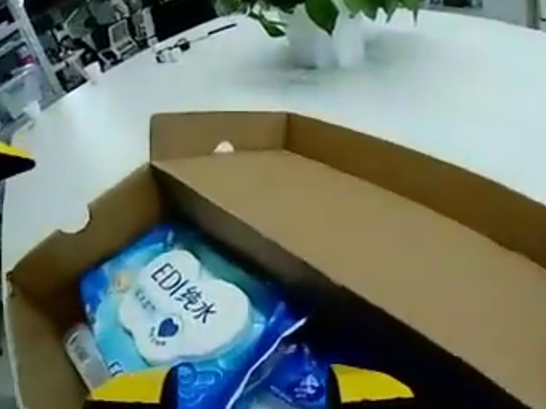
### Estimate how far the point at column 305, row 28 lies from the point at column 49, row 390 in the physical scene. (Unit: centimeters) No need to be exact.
~58 centimeters

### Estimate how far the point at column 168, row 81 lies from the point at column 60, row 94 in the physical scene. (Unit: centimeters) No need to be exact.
~139 centimeters

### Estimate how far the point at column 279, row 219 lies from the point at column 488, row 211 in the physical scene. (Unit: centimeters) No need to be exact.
~15 centimeters

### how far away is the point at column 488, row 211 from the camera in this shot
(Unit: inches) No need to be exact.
~8 inches

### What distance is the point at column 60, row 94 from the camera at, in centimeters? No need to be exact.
~167 centimeters

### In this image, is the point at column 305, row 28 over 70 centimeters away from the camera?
No

